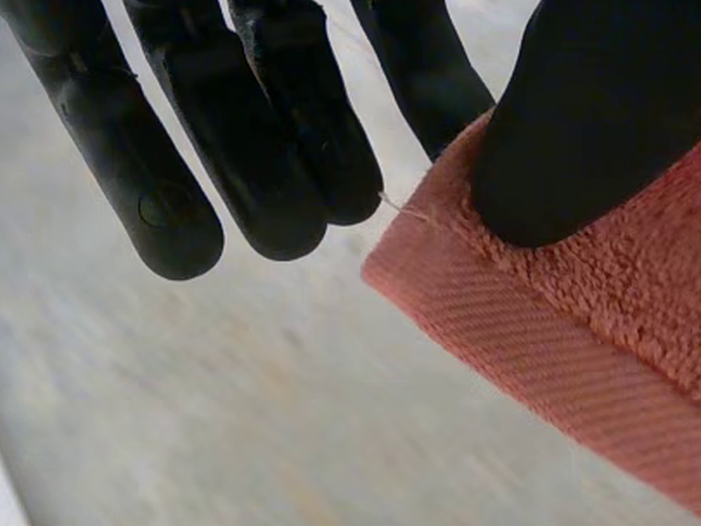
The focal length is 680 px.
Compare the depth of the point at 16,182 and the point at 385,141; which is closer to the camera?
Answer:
the point at 385,141
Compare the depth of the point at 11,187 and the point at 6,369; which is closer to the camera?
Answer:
the point at 6,369
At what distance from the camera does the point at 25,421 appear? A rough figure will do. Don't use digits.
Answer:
sixty-nine centimetres
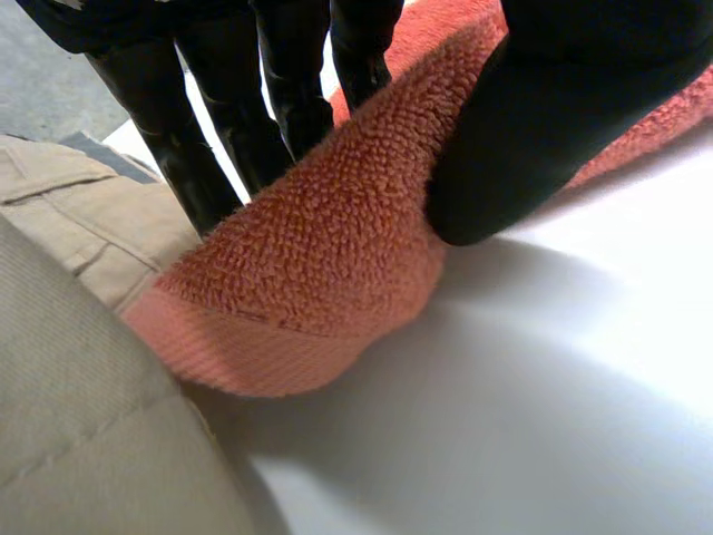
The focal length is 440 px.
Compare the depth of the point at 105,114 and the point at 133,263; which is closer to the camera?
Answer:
the point at 133,263
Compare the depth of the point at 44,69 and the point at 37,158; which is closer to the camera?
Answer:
the point at 37,158
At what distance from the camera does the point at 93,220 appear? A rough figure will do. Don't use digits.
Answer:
nineteen centimetres
